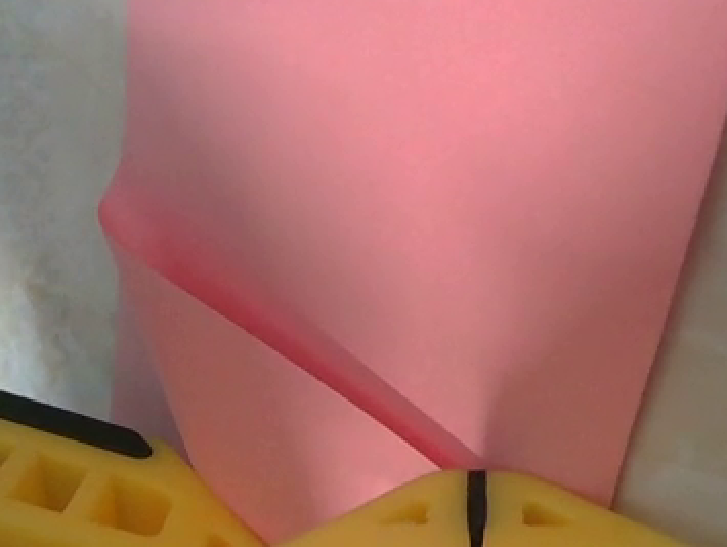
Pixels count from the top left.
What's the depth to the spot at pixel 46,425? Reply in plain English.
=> I'd say 134 millimeters.
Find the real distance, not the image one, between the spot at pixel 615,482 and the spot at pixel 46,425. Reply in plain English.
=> Somewhere around 90 millimeters.
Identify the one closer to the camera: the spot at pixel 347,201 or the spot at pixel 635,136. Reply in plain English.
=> The spot at pixel 635,136 is in front.
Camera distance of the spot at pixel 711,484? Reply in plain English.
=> 75 millimeters from the camera.
